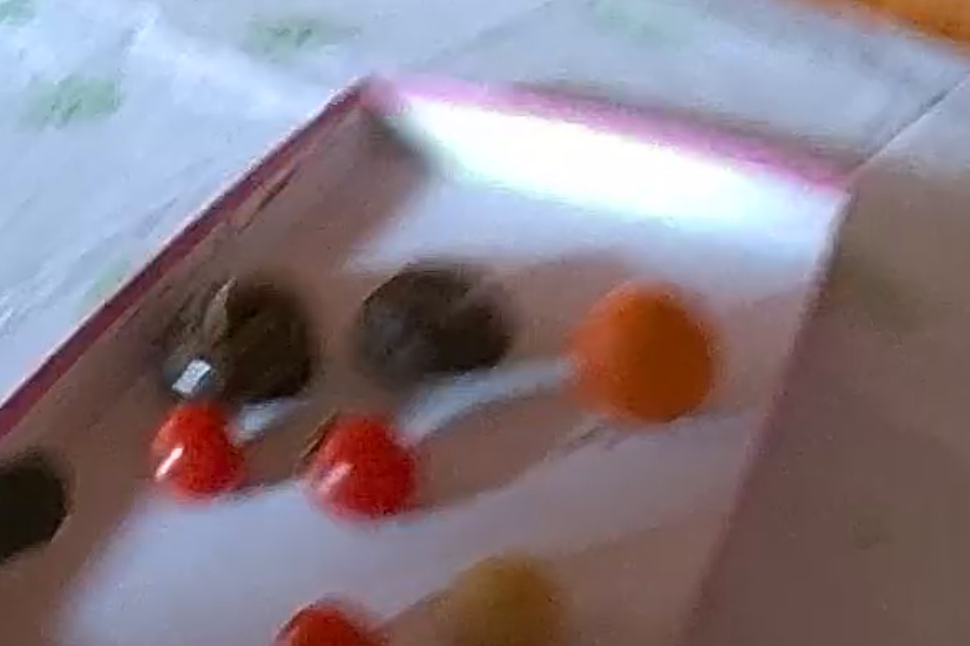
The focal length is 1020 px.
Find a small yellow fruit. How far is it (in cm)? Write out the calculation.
Location: (507, 623)
Opposite edges: (447, 635), (559, 598)
Size in the image = sqrt((559 - 447)**2 + (635 - 598)**2) = 118 px
Real size ~ 2.6 cm
Distance from the camera = focal length * real size / size in the image = 1020 * 2.6 / 118 = 22.5 cm
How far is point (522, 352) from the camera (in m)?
0.299
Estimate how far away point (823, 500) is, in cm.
26.2
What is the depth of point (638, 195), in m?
0.341
